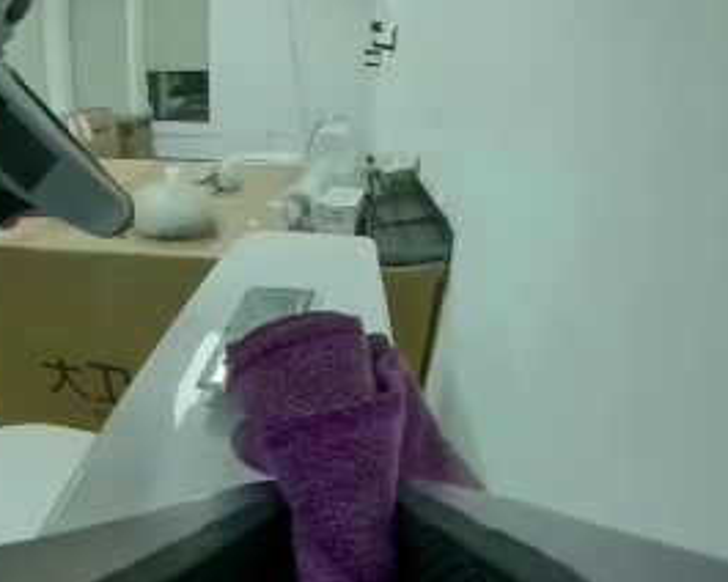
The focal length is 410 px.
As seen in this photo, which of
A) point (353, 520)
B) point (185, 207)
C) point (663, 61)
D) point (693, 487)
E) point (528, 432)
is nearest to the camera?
point (353, 520)

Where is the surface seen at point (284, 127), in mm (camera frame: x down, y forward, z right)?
(-1536, 3678, -744)

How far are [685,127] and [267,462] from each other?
190mm

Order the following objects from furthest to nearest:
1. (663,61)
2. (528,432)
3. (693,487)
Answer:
(528,432) > (663,61) > (693,487)

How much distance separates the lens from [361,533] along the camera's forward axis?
85mm

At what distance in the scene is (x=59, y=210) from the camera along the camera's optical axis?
15.0cm

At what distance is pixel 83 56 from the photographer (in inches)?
130.55

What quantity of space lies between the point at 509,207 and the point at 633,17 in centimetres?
17.9

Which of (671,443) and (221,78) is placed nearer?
(671,443)

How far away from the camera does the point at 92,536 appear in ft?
0.204

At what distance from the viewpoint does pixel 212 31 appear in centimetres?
328.5

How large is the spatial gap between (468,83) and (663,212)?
376 millimetres

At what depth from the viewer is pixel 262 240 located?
350 millimetres

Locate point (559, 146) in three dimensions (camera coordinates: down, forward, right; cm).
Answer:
(-9.2, 24.5, 12.6)

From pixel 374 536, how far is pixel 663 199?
168mm

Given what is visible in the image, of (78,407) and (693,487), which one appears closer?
(693,487)

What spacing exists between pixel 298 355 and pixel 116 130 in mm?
3774

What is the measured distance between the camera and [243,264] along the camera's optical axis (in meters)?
0.306

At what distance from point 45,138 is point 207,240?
1.428 ft

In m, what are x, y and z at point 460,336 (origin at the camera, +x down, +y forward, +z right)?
(0.049, 0.438, 0.103)

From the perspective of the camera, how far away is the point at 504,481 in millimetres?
285

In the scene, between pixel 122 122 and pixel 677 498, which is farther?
pixel 122 122

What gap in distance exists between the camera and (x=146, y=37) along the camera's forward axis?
3.308 m
